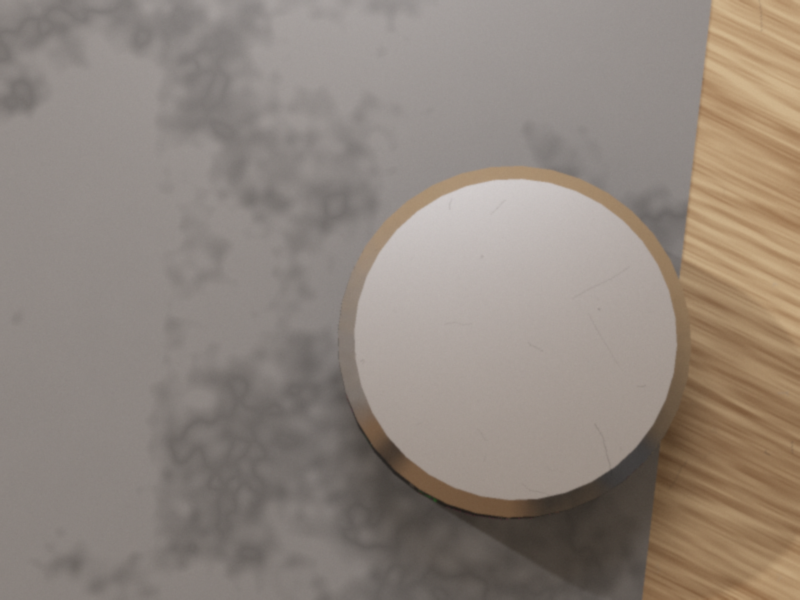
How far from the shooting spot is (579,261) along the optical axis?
487 mm

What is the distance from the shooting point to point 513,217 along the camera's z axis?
488 millimetres

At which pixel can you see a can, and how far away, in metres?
[513,342], 0.485 metres

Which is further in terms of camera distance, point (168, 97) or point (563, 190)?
point (168, 97)

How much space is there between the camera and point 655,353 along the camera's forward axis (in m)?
0.485

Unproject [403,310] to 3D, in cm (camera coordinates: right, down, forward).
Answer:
(0.1, 0.3, 48.6)

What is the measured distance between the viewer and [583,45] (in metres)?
0.530

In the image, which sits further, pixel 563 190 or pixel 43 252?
pixel 43 252

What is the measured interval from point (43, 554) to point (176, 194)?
98 mm

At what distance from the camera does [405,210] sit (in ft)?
1.611

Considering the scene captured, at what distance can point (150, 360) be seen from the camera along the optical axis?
1.703ft

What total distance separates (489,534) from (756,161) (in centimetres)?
11.9

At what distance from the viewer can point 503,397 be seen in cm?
48.3

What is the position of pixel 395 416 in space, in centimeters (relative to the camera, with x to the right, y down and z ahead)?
(-0.1, 2.8, 48.2)

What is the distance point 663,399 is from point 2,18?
0.198 m

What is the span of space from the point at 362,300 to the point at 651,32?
11.1 cm

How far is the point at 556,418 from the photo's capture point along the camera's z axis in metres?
0.483
